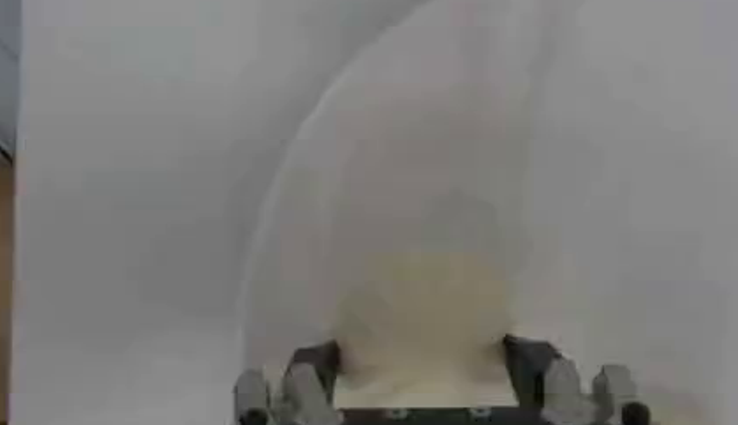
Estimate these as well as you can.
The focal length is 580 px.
A string stretched from the point at (531, 87) to the point at (268, 180) would measure 11.6 centimetres.
The distance separating the point at (495, 224) and the point at (101, 11) is roughly 18.1 centimetres.
The depth of the point at (101, 11) is 23.0 centimetres.
